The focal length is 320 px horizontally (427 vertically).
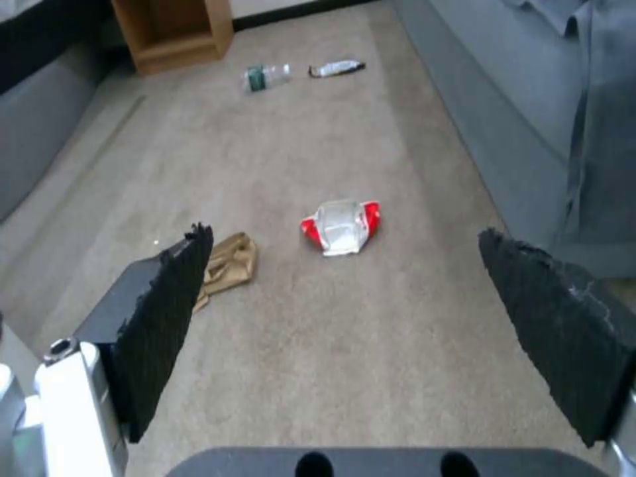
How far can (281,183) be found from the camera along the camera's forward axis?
0.80 m

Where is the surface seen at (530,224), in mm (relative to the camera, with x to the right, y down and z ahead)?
(324, -18, 488)

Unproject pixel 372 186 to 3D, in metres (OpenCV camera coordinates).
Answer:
(0.123, -0.091, 0.731)

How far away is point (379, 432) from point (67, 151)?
4.089 ft

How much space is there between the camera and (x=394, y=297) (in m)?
0.54

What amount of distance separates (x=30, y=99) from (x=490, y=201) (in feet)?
4.37

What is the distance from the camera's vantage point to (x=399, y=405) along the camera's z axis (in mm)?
437

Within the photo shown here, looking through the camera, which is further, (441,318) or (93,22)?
(93,22)

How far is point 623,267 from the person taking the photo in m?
0.46

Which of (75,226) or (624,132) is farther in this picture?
(75,226)

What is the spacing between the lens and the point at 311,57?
1295 mm

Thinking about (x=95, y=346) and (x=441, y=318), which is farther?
(x=441, y=318)

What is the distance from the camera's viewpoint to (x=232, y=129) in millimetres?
1017

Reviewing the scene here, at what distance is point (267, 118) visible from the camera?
3.355ft

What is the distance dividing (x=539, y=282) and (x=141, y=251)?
0.78 meters

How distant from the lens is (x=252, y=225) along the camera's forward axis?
714mm

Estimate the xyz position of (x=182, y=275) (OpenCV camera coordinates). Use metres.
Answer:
(-0.041, 0.008, 0.096)

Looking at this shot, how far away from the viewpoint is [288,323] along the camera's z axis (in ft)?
1.79

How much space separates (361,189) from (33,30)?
1151 mm

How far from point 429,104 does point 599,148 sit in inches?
24.63

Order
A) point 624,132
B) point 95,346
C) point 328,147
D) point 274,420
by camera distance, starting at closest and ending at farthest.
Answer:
point 95,346, point 624,132, point 274,420, point 328,147

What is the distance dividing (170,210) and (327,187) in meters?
0.39

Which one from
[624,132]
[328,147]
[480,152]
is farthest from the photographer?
[328,147]
